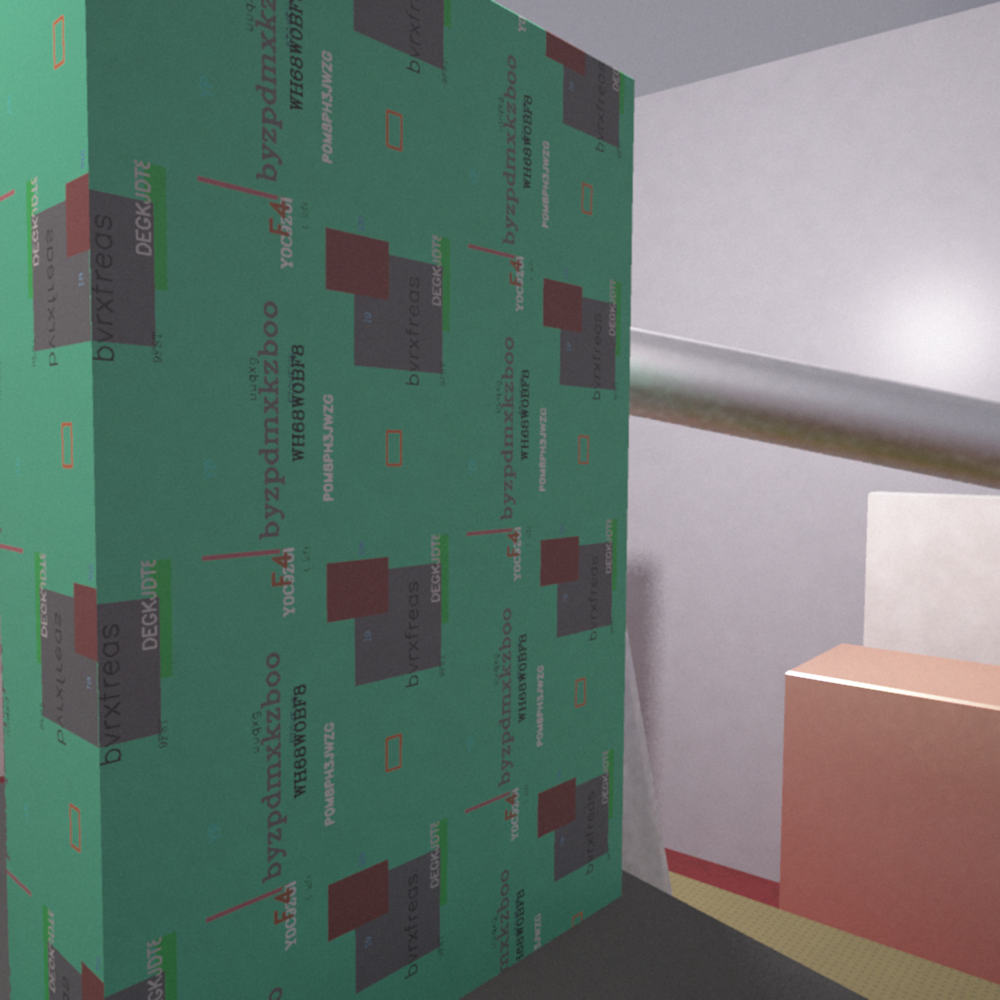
Quick one: depth of point 323,117? Reply in plain English.
21.2 centimetres, roughly.
How far away from the viewer does point 504,31 sit? Reply in plain English.
It's roughly 25.6 centimetres from the lens.
How far into the scene is point 511,31, counting from the camera? Reply in plain English.
25.9 centimetres.
